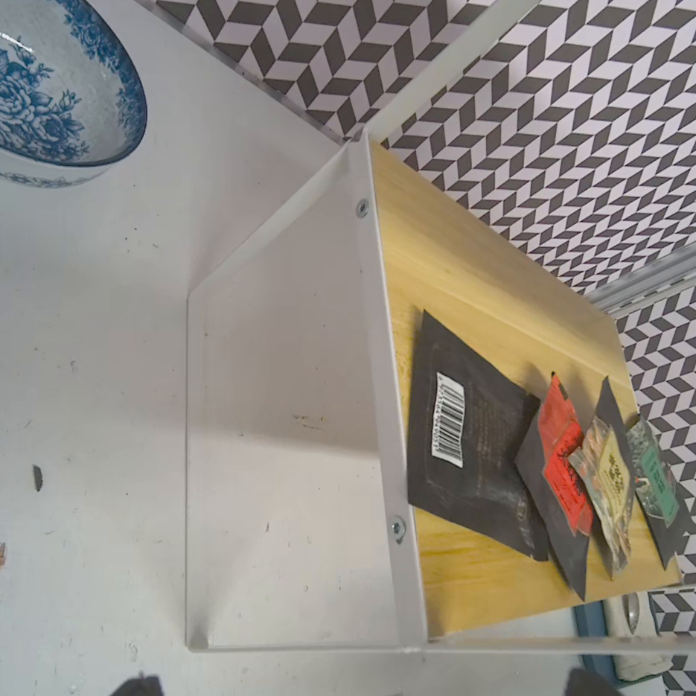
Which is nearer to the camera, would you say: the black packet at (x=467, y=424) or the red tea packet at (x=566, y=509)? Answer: the black packet
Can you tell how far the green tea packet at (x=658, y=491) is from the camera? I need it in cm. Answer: 35.5 centimeters
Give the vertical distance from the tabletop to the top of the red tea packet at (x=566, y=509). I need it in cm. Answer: 17.7 centimeters
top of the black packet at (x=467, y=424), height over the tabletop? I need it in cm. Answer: 17.3 centimeters
